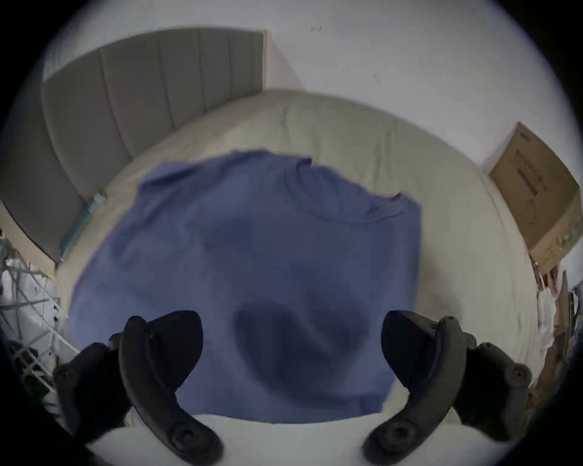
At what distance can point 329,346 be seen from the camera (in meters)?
0.112

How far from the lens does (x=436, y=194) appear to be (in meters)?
0.244

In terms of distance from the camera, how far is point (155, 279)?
0.134 meters

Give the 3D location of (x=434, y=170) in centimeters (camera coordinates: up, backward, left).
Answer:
(14.7, -29.7, -33.3)

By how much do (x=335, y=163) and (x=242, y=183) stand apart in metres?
0.146

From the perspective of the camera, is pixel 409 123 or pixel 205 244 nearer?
pixel 205 244

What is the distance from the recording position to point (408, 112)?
61.7 cm

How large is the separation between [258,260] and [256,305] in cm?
4.1

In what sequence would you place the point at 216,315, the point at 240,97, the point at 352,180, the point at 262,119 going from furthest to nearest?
the point at 240,97 > the point at 262,119 > the point at 352,180 > the point at 216,315

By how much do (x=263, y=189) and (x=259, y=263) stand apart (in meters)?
0.100

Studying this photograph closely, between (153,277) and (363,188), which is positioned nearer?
(153,277)

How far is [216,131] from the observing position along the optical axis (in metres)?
0.307

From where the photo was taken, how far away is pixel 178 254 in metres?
0.150

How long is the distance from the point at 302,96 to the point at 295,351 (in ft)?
2.424

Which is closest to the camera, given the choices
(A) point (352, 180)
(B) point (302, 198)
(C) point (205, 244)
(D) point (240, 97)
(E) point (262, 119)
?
(C) point (205, 244)

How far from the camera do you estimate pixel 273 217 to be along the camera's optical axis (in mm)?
179

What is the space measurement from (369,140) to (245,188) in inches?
11.75

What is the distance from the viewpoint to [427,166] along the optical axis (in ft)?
0.997

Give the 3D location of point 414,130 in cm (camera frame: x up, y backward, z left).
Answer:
(39.1, -46.6, -46.2)

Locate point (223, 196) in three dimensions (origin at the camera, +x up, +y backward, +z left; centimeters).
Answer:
(4.6, -20.0, 8.5)

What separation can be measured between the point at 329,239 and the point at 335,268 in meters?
0.031

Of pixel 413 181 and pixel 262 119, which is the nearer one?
pixel 413 181

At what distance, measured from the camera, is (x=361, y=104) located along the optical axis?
547 mm
